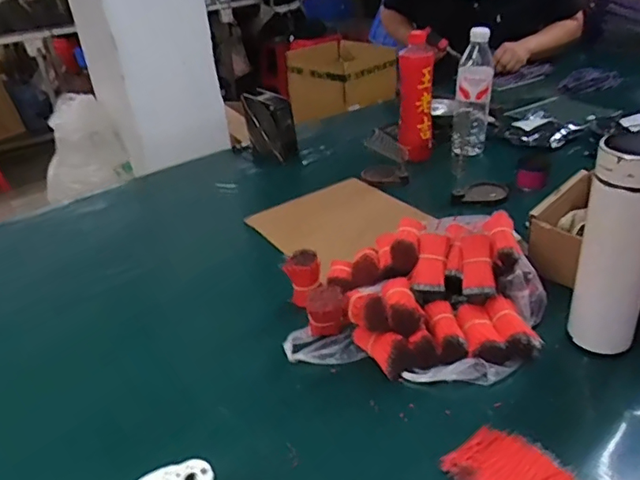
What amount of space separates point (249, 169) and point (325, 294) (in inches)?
20.16

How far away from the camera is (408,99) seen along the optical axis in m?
0.952

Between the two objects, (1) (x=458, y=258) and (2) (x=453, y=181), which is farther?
(2) (x=453, y=181)

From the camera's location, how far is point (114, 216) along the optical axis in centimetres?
91.2

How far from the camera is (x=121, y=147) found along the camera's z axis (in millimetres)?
1965

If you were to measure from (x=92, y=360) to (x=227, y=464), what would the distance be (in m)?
0.425

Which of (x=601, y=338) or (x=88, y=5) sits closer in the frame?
(x=601, y=338)

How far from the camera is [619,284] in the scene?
0.532 metres

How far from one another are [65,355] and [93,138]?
4.225 ft

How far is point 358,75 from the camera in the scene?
7.318 feet

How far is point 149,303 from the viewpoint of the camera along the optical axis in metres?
0.897

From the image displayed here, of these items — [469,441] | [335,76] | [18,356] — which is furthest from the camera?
[335,76]

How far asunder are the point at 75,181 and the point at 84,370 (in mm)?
1248

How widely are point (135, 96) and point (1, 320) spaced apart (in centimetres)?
120.9

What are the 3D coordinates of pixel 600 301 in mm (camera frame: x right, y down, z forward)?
(290, 64, 548)

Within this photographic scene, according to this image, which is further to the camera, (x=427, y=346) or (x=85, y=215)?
(x=85, y=215)

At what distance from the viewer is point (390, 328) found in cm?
55.1

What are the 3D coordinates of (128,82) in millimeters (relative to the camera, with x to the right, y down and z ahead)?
(-622, -512, 1764)

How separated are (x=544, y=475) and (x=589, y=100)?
1.019 m

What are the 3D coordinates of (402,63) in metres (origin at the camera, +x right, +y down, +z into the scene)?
(0.143, -0.305, 0.926)

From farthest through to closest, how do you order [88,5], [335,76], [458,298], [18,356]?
[335,76]
[88,5]
[18,356]
[458,298]

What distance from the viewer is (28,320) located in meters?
0.789

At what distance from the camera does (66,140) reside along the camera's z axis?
1.858 metres
